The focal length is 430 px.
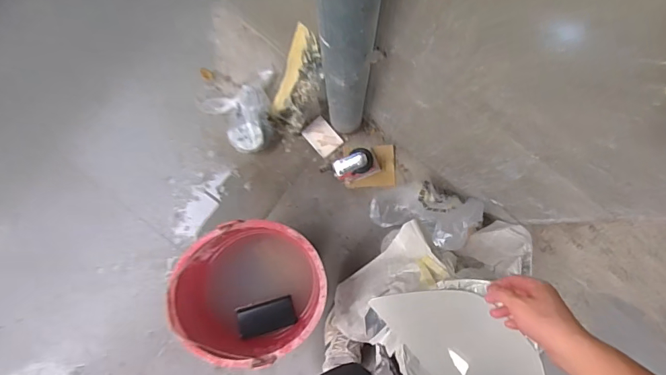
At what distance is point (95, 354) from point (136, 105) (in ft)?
2.181

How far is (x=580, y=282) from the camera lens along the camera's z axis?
3.576 feet

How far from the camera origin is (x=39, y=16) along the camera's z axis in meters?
1.215

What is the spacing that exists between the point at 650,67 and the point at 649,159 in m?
0.149

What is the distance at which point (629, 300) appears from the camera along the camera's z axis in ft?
3.526

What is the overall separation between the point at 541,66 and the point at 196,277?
80.3cm

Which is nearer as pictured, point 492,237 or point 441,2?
point 441,2

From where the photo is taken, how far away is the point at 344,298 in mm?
1045

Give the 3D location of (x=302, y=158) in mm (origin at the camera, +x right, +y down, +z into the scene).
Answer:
(-78, -78, 1154)

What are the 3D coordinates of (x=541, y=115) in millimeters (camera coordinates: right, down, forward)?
(284, -98, 554)

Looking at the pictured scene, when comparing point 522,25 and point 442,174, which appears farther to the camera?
point 442,174

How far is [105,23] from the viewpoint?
4.105 feet

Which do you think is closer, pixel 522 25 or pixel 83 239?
pixel 522 25

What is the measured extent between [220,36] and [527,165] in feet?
2.878

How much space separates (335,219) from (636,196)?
72.9 centimetres

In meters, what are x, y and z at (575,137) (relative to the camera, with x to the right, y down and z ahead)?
(0.318, -0.066, 0.529)

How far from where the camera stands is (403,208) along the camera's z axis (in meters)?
1.050

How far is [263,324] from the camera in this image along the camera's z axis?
1028mm

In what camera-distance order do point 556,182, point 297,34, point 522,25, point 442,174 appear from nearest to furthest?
point 522,25, point 556,182, point 297,34, point 442,174

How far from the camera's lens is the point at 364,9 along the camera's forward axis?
50.0 centimetres

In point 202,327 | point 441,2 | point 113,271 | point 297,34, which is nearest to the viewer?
point 441,2

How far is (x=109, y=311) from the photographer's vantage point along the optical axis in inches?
46.19

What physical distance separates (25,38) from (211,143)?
568mm
